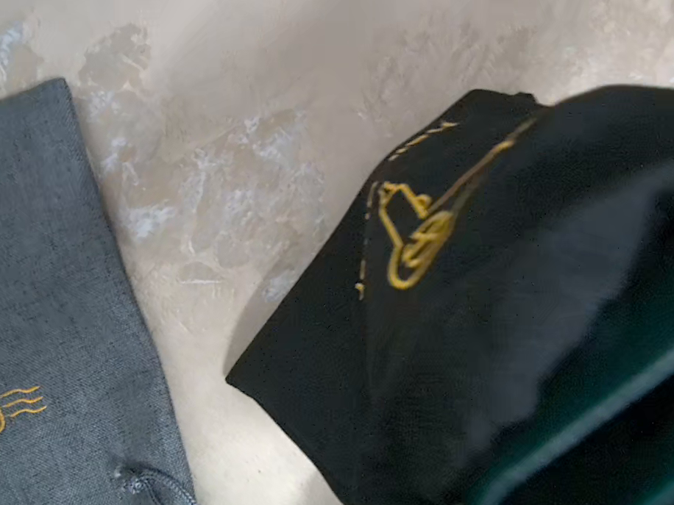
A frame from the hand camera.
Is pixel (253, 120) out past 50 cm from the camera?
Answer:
Nope.
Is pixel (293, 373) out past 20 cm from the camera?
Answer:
Yep.
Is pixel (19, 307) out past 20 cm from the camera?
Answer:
Yep.
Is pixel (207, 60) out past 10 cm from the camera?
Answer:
Yep.
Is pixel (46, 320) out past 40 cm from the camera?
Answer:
Nope.
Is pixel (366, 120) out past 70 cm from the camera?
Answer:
Nope.
